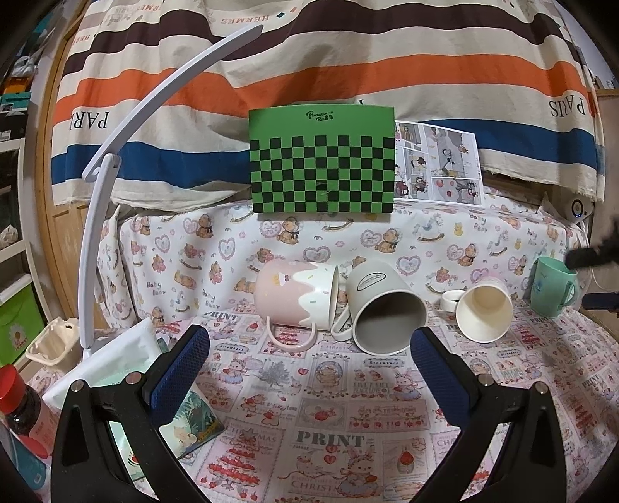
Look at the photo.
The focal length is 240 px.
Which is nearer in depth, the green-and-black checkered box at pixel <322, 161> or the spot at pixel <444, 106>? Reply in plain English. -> The green-and-black checkered box at pixel <322, 161> is in front.
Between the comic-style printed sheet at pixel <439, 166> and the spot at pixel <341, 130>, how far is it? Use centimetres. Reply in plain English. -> Looks like 23.1 centimeters.
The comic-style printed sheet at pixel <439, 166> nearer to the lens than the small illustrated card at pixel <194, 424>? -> no
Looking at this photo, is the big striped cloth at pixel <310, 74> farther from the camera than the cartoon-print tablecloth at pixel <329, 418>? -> yes
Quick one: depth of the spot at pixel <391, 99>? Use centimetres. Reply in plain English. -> 34.3 centimeters, roughly.
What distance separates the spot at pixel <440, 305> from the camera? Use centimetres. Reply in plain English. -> Depth: 29.5 centimeters.
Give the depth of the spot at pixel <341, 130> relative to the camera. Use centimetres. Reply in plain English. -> It's roughly 23.7 centimeters from the lens.
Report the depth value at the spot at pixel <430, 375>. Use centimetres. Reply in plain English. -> Roughly 7.9 centimeters from the viewpoint.
